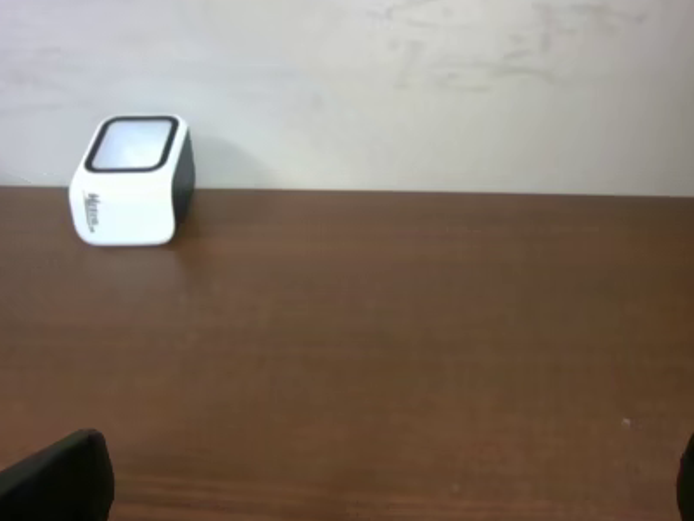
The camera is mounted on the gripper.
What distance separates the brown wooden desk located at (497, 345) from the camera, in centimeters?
Its depth is about 38.6 cm.
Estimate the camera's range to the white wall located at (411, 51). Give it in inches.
I'd estimate 21.4 in.
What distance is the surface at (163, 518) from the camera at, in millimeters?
Roughly 281 mm.
